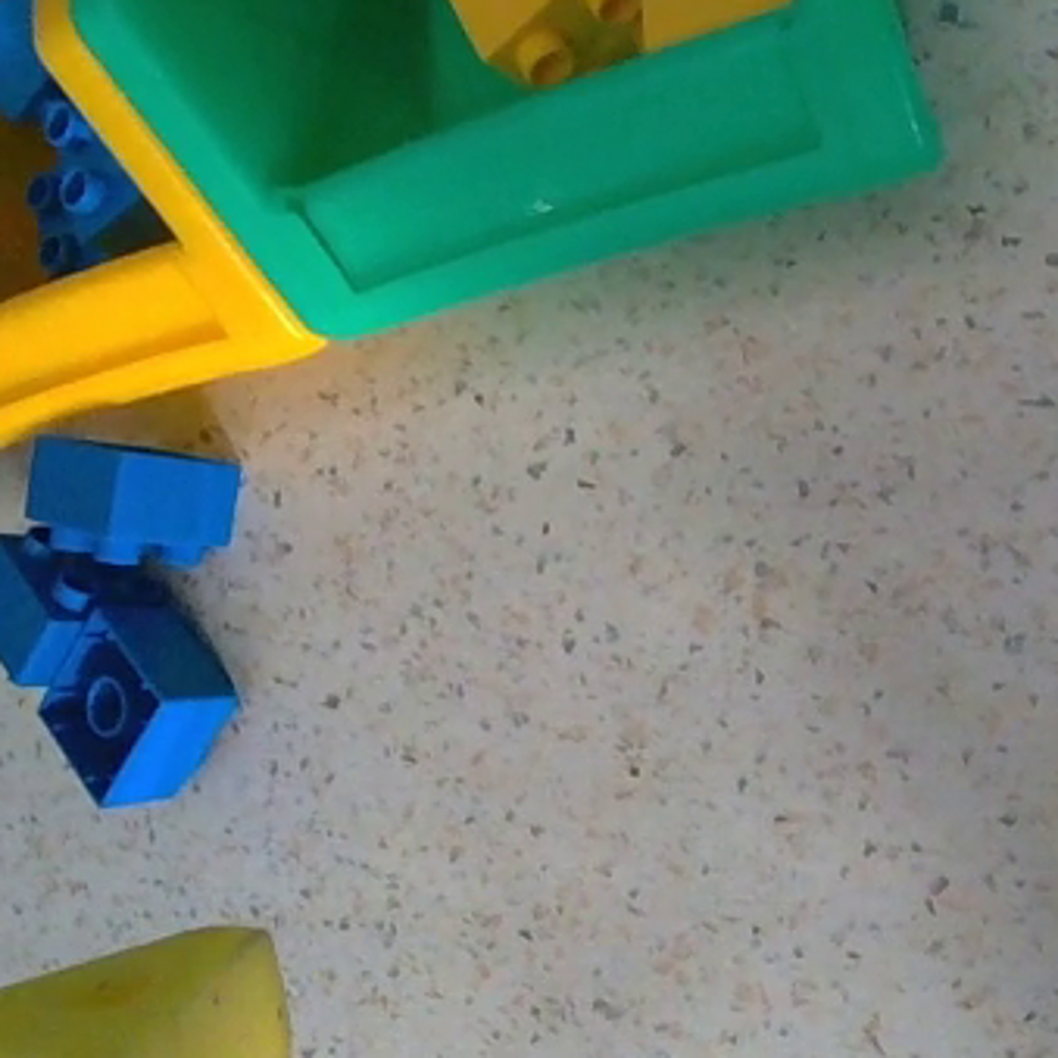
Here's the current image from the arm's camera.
What would you say the width of the blue lego @ (113, 504) is (centimeters)? 2.4
Identify whichever of the green container @ (266, 14) and the blue lego @ (113, 504) lies farther from the camera. blue lego
